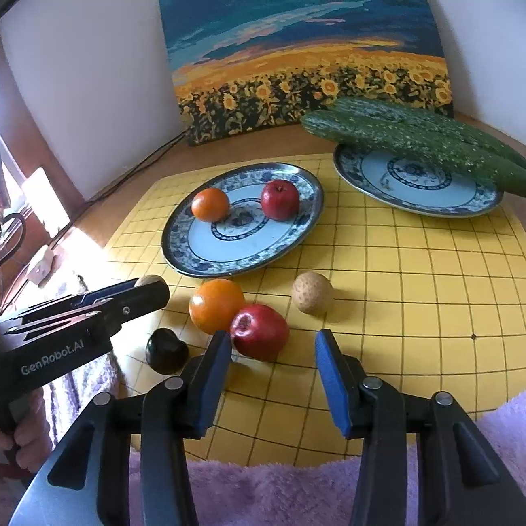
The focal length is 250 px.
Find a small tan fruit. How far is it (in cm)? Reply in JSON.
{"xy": [312, 292], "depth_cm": 13.3}
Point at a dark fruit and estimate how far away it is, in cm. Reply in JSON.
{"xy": [166, 350], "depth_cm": 13.2}
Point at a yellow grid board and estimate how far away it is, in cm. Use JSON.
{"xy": [435, 304], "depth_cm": 12.9}
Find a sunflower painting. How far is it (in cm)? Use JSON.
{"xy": [306, 65], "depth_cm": 29.8}
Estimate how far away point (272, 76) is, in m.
0.32
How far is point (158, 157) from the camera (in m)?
0.45
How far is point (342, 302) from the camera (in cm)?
14.8
